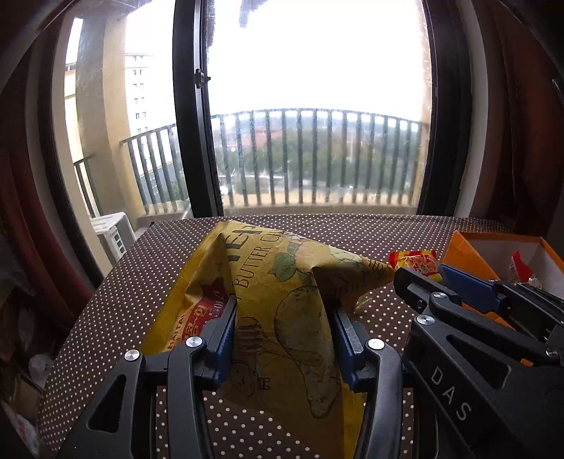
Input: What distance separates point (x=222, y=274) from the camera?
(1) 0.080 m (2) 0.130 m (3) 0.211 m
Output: (2)
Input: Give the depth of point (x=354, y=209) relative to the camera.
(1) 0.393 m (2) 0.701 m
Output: (2)
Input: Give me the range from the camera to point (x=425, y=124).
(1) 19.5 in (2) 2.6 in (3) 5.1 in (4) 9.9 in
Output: (1)
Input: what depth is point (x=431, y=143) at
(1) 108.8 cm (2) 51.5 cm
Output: (2)
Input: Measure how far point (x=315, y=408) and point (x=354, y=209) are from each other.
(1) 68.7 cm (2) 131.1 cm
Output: (1)
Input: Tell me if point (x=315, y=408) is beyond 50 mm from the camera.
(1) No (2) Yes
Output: (2)
